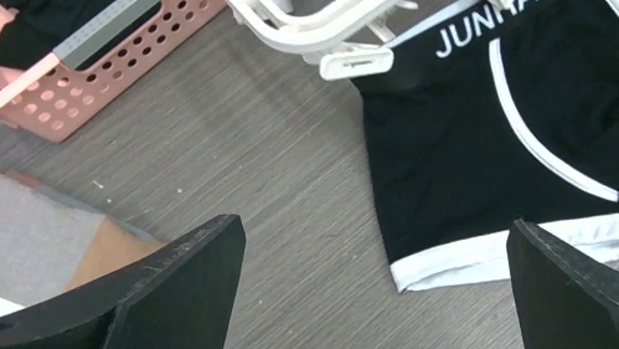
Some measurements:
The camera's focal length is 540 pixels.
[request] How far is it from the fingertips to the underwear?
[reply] 28.2 centimetres
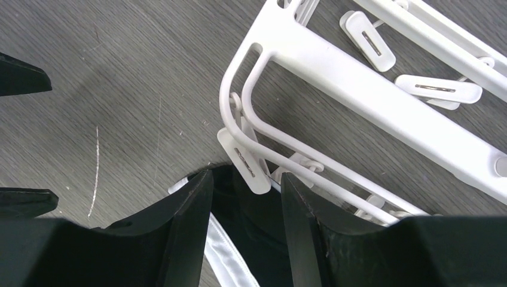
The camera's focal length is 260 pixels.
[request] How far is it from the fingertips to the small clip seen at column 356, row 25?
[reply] 13.3 centimetres
